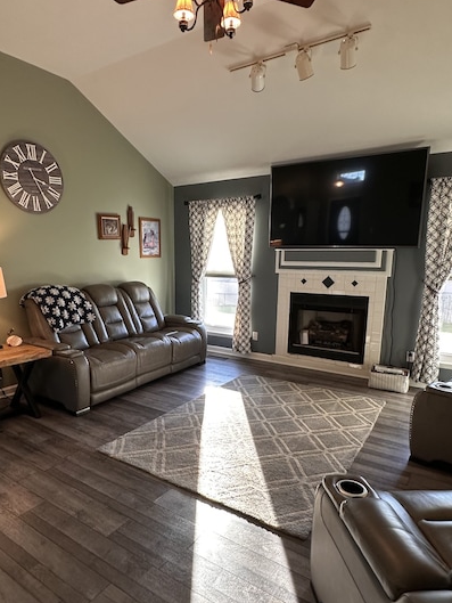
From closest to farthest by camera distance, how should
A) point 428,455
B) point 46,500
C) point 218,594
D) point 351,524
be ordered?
1. point 351,524
2. point 218,594
3. point 46,500
4. point 428,455

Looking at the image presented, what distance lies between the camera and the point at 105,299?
443 cm

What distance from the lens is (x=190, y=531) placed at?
6.36 feet

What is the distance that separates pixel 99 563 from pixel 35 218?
3425 mm

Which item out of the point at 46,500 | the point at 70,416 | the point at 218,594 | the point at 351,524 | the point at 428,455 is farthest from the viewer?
the point at 70,416

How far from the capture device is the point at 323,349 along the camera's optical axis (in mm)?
4948

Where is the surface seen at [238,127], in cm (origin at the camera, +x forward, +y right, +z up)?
(442, 12, 193)

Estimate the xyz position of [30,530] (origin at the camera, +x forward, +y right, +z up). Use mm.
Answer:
(1869, -1051, -1228)

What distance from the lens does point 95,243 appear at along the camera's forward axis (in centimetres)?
467

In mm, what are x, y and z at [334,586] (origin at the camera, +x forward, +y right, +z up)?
(1343, 391, -1044)

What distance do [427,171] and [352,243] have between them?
0.99 m

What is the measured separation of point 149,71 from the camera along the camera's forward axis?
380cm

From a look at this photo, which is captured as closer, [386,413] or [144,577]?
[144,577]

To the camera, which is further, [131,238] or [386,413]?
[131,238]

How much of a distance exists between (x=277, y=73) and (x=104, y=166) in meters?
2.28

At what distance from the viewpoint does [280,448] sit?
286 centimetres

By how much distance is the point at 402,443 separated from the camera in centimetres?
302

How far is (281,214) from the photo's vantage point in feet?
16.0

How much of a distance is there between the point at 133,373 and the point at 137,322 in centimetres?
97

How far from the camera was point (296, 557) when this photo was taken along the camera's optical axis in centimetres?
181

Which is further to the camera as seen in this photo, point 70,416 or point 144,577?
point 70,416

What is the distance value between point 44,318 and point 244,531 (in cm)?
278

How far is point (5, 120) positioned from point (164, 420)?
322 cm
